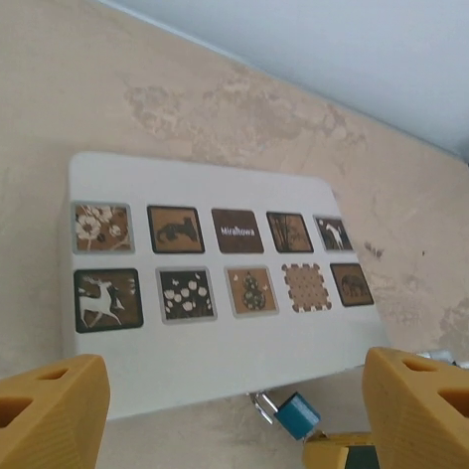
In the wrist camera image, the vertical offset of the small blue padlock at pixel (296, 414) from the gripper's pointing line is 6.8in down.
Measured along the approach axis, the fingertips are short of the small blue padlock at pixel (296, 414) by 4.8in.
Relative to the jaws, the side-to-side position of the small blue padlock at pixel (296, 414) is 1.8in to the right.
